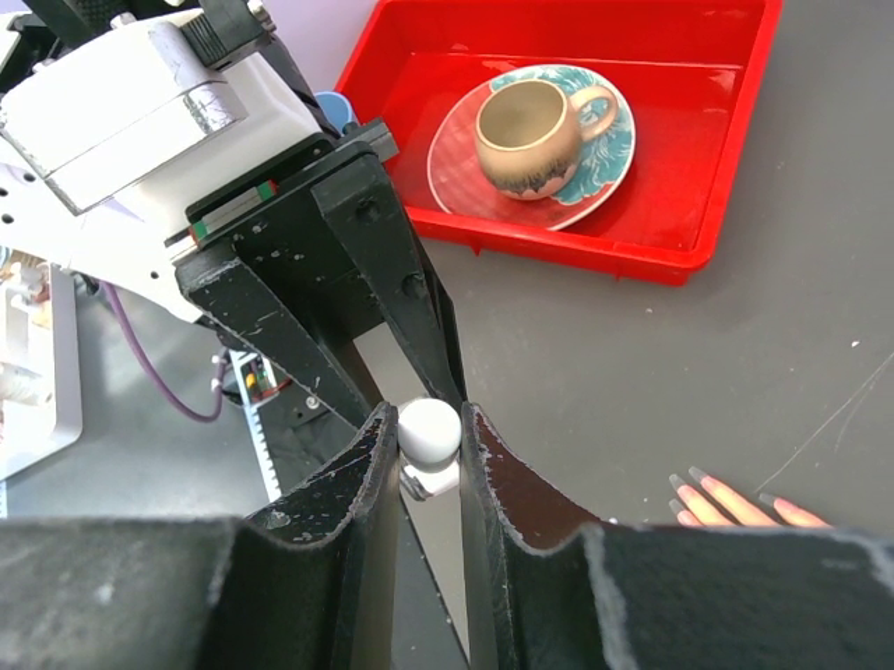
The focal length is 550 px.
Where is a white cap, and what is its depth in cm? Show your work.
Location: (429, 426)
Opposite edges: (429, 398), (429, 471)
Span in pixels = 471 − 398 = 73 px
Physical span ≈ 1.7 cm
Depth = focal length × physical span ÷ span in pixels = 550 × 1.7 ÷ 73 = 12.8 cm
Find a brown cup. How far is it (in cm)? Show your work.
Location: (525, 164)
Opposite edges: (547, 81), (547, 196)
Span in pixels = 196 − 81 = 115 px
Physical span ≈ 10.3 cm
Depth = focal length × physical span ÷ span in pixels = 550 × 10.3 ÷ 115 = 49.3 cm
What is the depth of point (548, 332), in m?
0.525
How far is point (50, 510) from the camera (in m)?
0.636
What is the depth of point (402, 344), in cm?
19.4
